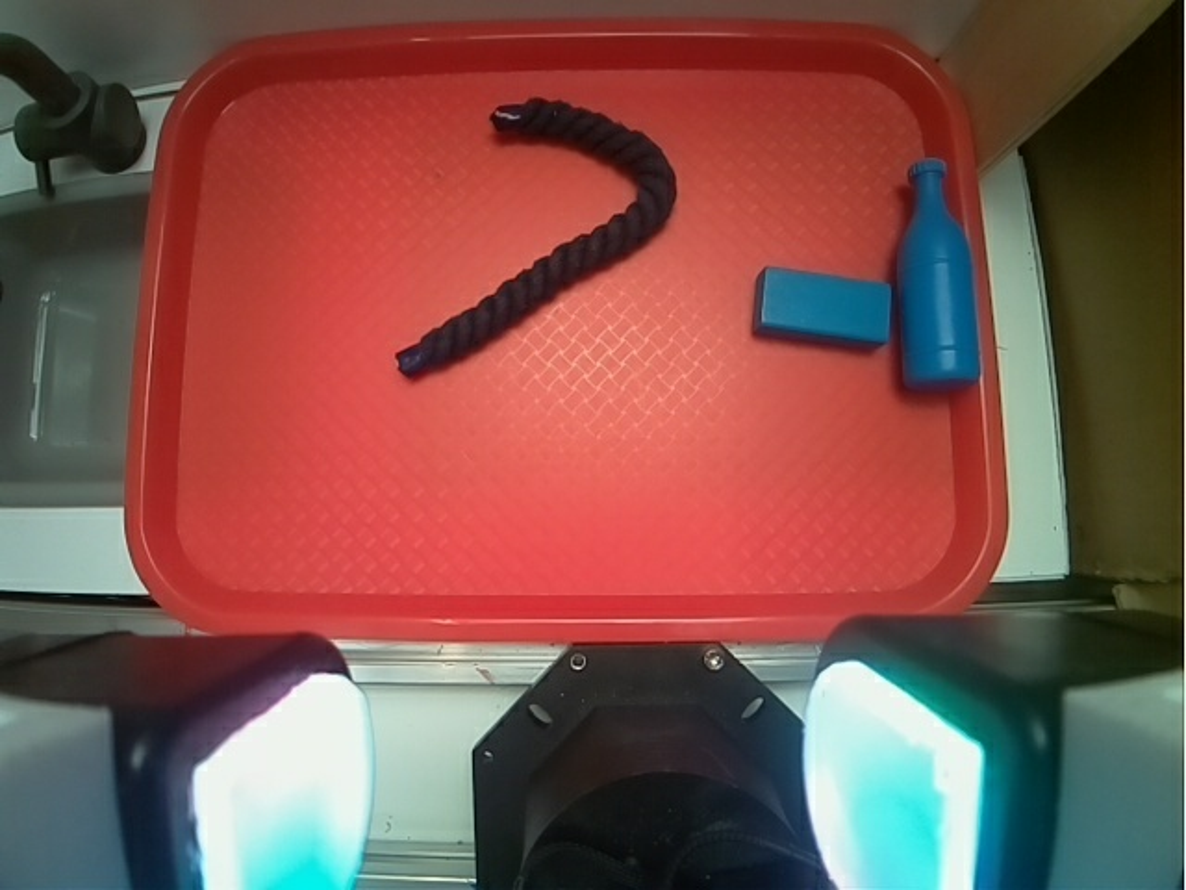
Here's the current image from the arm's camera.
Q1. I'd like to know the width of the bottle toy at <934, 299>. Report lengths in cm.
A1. Around 3.4 cm across.

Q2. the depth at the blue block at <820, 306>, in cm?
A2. Depth: 28.1 cm.

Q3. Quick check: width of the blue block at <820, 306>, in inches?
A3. About 1.2 in across.

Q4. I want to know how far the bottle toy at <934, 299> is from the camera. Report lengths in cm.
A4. Roughly 26.8 cm from the viewpoint.

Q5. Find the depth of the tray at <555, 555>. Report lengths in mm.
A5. That's 285 mm.

